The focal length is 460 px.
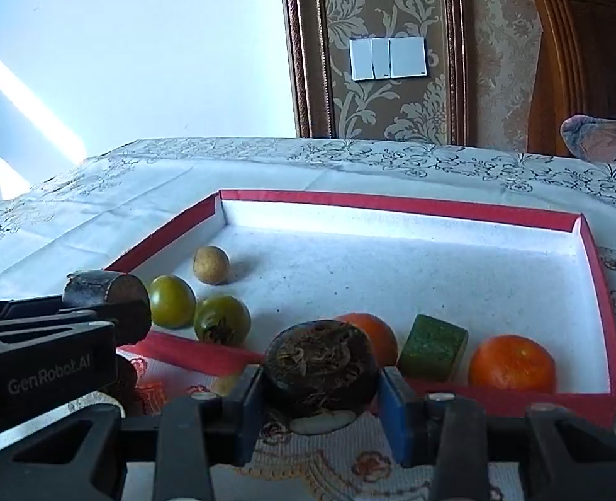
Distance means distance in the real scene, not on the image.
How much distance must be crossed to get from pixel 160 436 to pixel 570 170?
0.561m

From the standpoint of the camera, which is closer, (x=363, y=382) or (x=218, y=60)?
(x=363, y=382)

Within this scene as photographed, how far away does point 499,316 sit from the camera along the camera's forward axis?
0.274 metres

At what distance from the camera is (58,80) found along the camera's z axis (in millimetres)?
868

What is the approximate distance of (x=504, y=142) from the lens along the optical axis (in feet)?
3.829

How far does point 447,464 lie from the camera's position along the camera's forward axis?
0.067 m

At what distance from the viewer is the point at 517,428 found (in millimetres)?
81

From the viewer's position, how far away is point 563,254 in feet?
1.054

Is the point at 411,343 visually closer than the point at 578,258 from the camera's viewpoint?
Yes

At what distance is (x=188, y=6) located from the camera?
86.6 cm

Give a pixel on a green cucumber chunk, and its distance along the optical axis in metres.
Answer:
[431, 348], 0.218 metres

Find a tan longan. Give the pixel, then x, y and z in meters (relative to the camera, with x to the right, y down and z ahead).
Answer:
[211, 264], at (-0.070, 0.010, 0.333)

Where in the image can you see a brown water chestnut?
(321, 372)

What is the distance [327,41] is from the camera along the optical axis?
90.8 centimetres

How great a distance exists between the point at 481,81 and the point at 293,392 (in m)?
1.147

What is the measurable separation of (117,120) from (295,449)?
36.40 inches

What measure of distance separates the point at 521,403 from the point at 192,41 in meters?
0.943

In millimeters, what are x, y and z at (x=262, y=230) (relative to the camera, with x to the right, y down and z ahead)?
(-40, -18, 417)

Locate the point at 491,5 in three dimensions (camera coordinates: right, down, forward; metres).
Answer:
(0.459, -0.622, 1.004)
